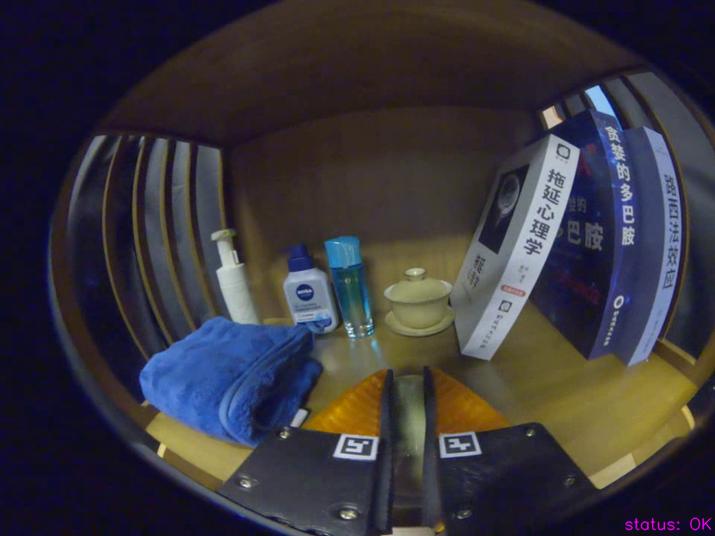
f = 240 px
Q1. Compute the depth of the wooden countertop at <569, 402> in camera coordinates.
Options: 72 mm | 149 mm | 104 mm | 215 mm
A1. 104 mm

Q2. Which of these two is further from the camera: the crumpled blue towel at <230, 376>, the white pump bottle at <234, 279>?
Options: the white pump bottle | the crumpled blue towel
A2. the white pump bottle

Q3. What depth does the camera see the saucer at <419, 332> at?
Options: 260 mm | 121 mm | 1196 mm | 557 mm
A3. 260 mm

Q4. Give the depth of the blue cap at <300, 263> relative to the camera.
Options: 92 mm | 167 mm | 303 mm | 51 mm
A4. 303 mm

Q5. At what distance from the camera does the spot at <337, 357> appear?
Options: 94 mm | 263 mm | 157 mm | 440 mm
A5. 263 mm

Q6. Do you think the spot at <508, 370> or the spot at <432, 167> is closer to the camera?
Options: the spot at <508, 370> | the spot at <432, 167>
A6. the spot at <508, 370>

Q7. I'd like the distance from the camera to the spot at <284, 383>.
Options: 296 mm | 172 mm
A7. 172 mm

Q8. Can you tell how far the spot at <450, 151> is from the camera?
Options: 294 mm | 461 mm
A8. 294 mm

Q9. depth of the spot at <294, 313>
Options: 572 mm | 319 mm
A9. 319 mm

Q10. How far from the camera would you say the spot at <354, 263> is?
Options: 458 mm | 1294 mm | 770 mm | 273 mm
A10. 273 mm

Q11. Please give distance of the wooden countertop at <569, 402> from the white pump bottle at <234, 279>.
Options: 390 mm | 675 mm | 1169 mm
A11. 390 mm

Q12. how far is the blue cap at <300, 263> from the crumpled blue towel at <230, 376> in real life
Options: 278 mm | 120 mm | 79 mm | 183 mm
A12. 183 mm

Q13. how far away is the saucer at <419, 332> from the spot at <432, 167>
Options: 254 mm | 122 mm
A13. 254 mm

